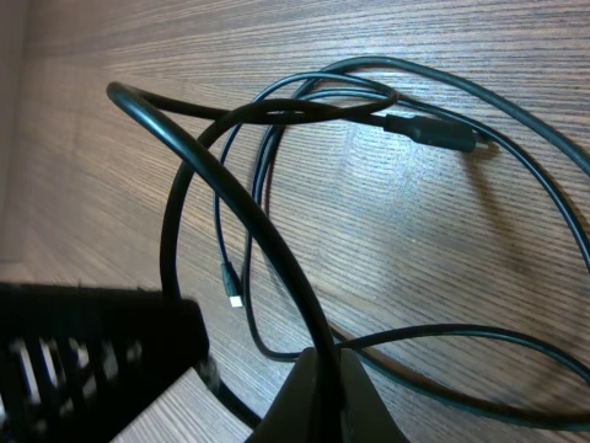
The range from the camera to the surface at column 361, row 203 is 18.8 cm.
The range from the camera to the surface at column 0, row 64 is 59.5 cm.
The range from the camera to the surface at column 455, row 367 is 15.4 cm.
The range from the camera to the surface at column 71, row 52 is 46.9 cm.
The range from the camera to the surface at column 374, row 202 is 18.3 cm.
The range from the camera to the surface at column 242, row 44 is 25.4 cm.
